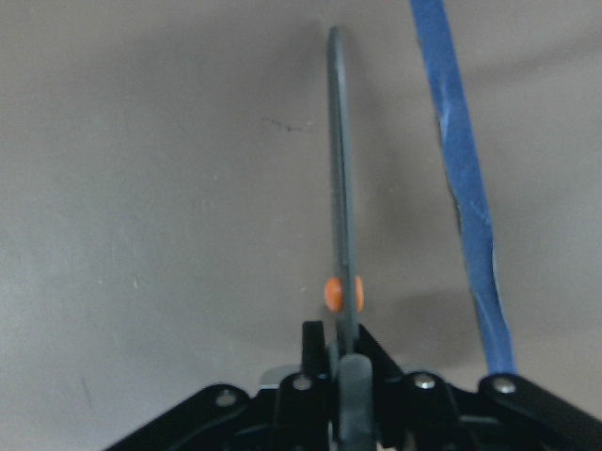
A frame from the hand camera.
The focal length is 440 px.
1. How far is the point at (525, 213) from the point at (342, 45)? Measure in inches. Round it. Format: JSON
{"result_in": 3}
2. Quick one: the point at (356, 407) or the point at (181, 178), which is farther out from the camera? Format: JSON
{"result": "point at (181, 178)"}
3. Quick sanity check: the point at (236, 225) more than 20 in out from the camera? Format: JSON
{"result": false}
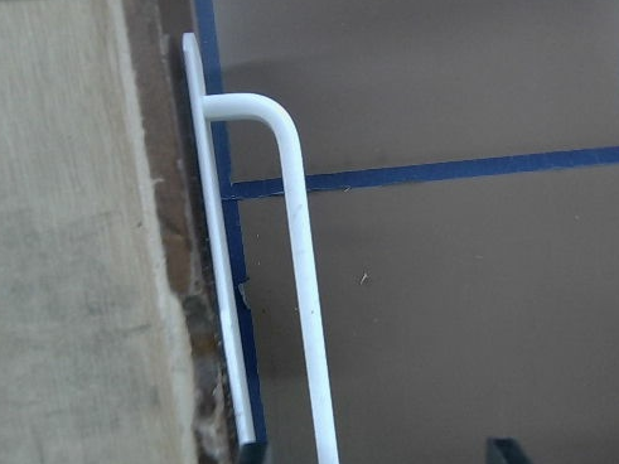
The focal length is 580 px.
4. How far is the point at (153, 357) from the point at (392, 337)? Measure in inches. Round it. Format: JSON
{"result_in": 6}
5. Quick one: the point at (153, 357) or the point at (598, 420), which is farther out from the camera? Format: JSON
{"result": "point at (598, 420)"}
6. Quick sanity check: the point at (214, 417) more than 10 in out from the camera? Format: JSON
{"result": false}
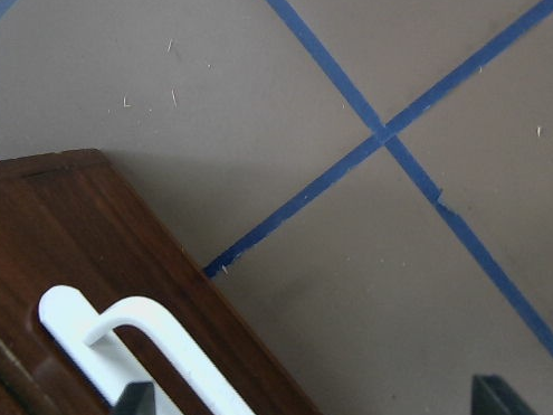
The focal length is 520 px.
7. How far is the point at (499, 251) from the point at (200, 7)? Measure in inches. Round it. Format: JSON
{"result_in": 10}
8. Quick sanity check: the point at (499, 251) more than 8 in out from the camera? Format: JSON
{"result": true}
